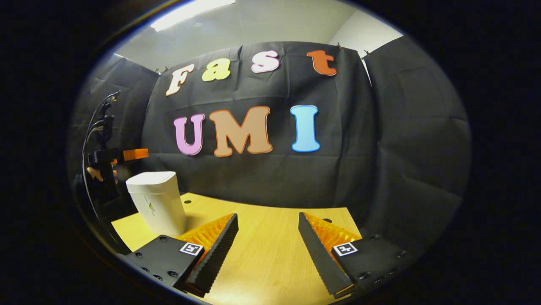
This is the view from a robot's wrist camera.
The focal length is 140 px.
The surface at (301, 160) is at a depth of 0.766 meters.
Between the bin at (156, 203) and the surface at (312, 88), the one that comes first in depth is the bin at (156, 203).
The surface at (238, 142) has a depth from the camera of 0.808 meters.
The surface at (324, 86) has a depth from the camera of 0.645 meters.
From where the picture was taken, the surface at (286, 145) is about 0.764 meters away.
